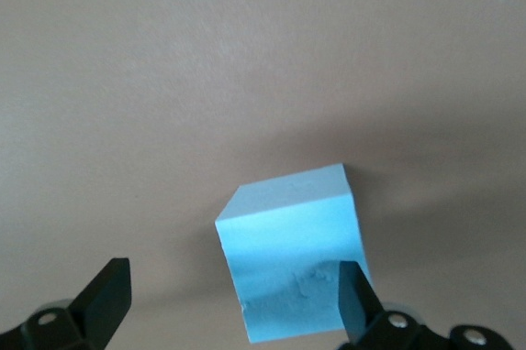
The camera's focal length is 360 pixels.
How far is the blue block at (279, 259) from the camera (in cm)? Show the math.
Physical span ≈ 5.7 cm
Opposite edges: (230, 270), (361, 241)
Span in pixels = √((361 − 230)² + (270 − 241)²) = 134 px
Distance = focal length × physical span / span in pixels = 360 × 5.7 / 134 = 15.3 cm
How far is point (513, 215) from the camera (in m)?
0.195
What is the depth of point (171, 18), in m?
0.210
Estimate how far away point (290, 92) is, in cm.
20.5
